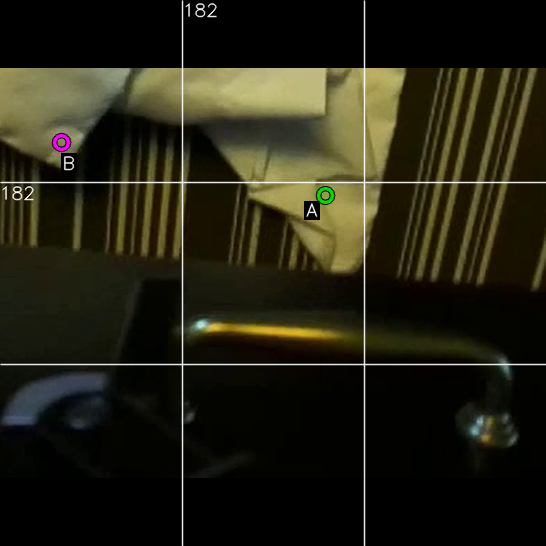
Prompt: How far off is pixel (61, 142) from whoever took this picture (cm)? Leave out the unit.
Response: 47.4

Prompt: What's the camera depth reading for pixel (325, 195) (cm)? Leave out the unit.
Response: 56.3

